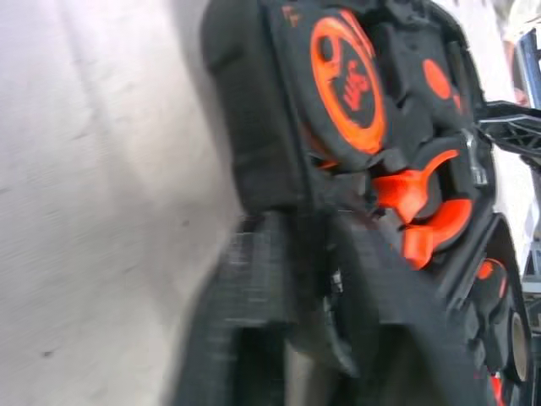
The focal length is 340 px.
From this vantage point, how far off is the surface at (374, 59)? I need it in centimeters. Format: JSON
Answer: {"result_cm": 13.7}
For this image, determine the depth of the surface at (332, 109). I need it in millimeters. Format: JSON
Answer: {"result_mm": 106}
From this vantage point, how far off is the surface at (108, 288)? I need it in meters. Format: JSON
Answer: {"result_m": 0.080}
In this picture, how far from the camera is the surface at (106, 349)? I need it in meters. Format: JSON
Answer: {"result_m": 0.078}
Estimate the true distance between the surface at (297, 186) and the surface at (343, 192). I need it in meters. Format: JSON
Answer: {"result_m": 0.021}
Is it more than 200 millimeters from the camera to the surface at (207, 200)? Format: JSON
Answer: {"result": false}
